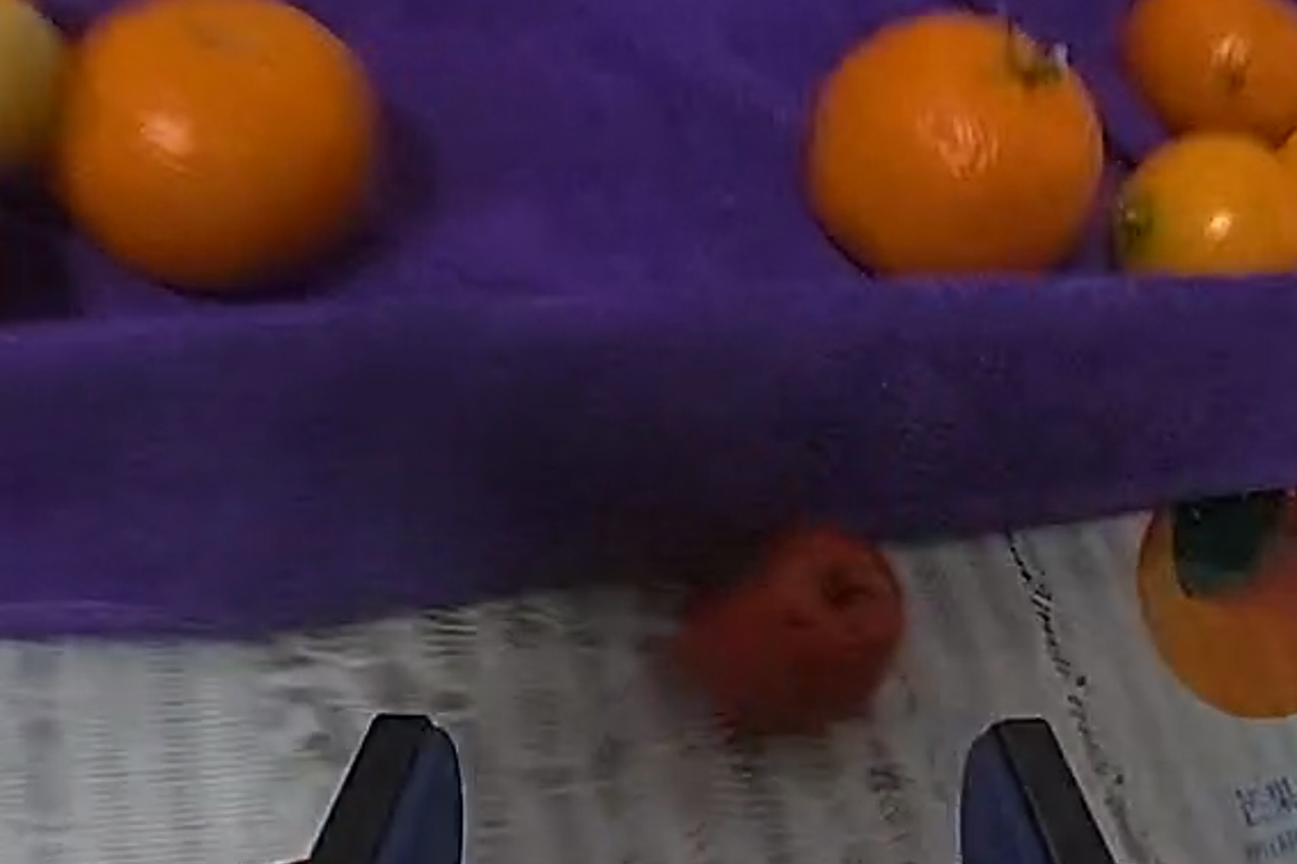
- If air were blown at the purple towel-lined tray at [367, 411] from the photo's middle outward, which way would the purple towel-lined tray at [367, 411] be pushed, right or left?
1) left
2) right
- 1
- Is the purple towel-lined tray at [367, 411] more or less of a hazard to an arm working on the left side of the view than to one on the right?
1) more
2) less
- 1
